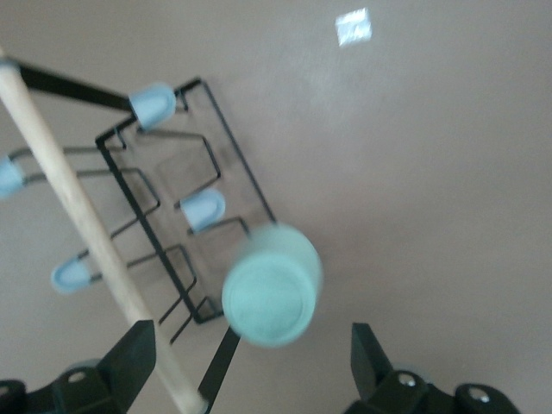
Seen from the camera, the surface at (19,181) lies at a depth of 20.2cm.
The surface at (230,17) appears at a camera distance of 32.0cm.
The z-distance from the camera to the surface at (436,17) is 30.1cm.
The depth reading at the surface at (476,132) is 31.3cm.
